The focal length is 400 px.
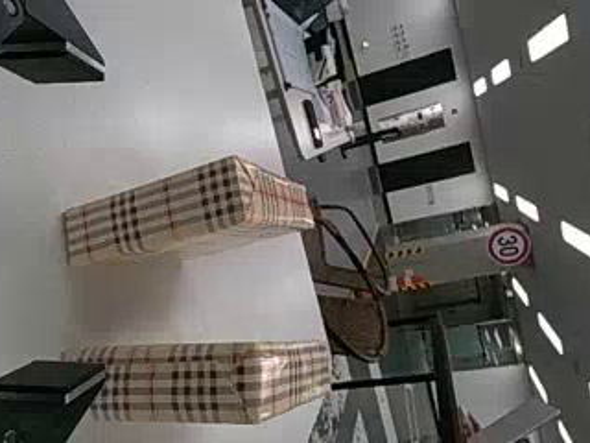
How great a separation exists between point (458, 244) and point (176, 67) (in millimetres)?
7976

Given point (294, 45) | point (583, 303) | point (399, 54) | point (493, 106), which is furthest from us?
point (399, 54)

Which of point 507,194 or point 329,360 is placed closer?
point 329,360

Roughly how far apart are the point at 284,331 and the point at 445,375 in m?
1.15

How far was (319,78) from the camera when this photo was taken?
1.41 meters

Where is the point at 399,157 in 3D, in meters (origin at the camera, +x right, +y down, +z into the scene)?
(2.510, -1.536, 9.641)

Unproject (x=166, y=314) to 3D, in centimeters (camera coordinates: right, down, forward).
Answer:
(-8.8, 6.4, 27.5)

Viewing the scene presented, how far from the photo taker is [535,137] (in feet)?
18.32

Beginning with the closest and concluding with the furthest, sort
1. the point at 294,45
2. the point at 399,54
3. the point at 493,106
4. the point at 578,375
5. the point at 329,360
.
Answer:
the point at 329,360 → the point at 294,45 → the point at 578,375 → the point at 493,106 → the point at 399,54

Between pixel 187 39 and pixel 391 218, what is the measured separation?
9.87m

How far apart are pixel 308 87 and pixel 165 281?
3.858 feet

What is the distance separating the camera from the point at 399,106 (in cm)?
942.9

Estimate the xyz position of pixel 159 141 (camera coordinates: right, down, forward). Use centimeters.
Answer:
(-10.6, -6.3, 31.2)

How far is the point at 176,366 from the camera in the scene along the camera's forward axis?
0.544ft

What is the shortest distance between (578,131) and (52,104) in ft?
16.89

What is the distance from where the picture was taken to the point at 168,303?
279 mm

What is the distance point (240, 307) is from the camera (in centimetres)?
37.9

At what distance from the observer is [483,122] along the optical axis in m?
8.72

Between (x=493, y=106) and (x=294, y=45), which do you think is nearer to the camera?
(x=294, y=45)

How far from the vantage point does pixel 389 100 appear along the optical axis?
31.067 feet

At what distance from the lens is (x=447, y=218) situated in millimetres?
9593

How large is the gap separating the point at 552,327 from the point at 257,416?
26.576ft

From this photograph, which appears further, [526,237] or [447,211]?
[447,211]
